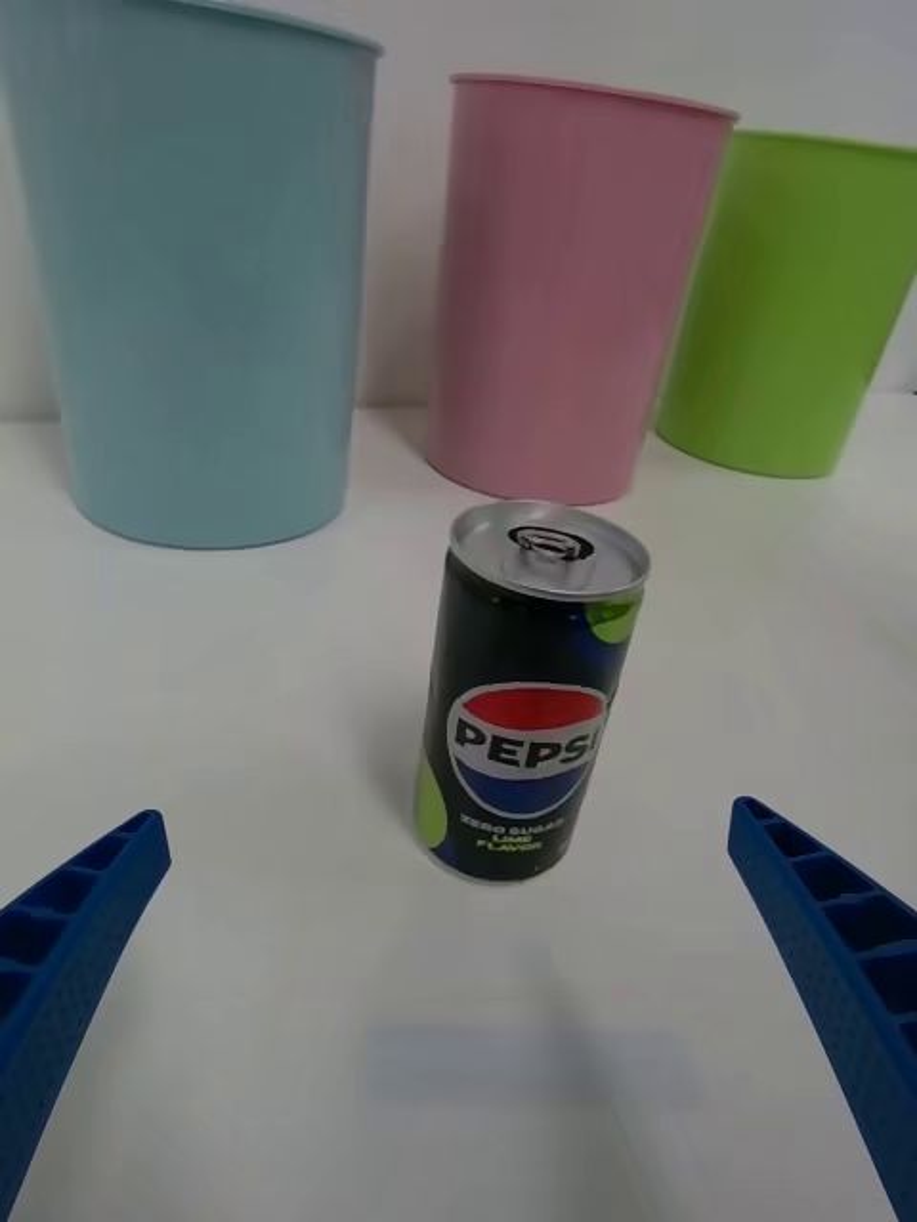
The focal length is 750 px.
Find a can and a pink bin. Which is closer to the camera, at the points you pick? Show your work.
Can: pixel (533, 634), depth ~ 17.9 cm
Pink bin: pixel (568, 252), depth ~ 40.3 cm
Depths: 17.9 < 40.3
Closer: can
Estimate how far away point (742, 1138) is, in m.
0.175
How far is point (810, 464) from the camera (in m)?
0.576
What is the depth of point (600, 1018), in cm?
19.6
